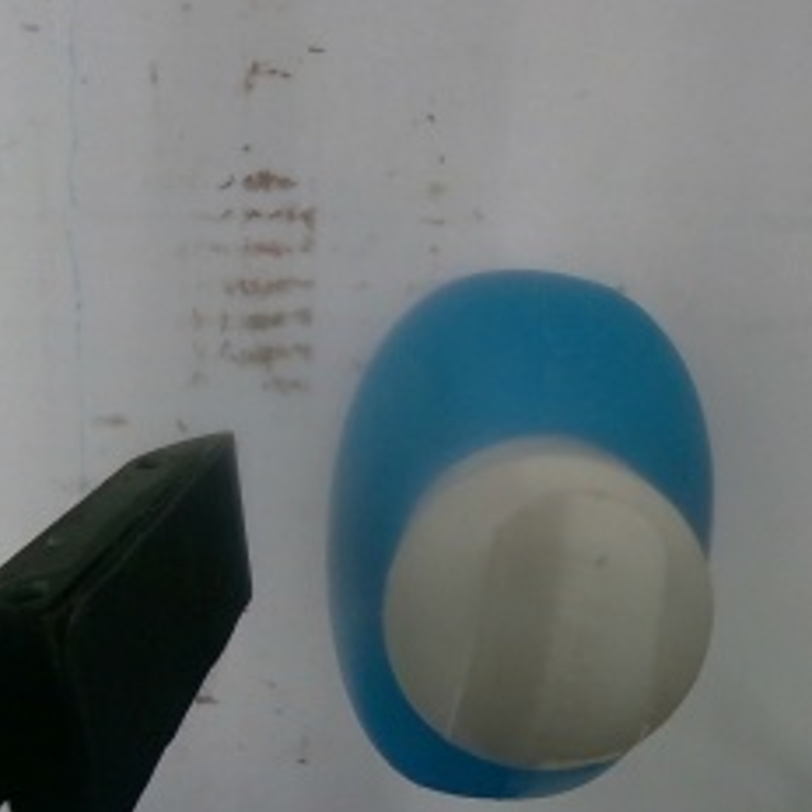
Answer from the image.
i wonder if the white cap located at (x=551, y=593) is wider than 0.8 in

Yes

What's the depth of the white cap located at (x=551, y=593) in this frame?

It's about 2.8 in away.

